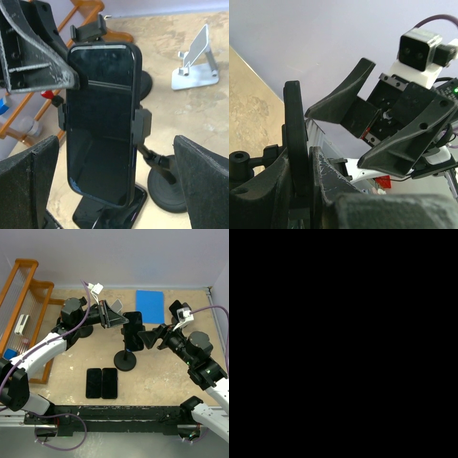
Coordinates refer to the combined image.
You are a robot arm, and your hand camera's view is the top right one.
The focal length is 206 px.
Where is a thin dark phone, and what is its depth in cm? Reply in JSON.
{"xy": [296, 119], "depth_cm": 12.9}
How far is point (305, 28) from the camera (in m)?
0.64
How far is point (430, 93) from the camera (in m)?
0.24
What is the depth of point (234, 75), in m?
0.60
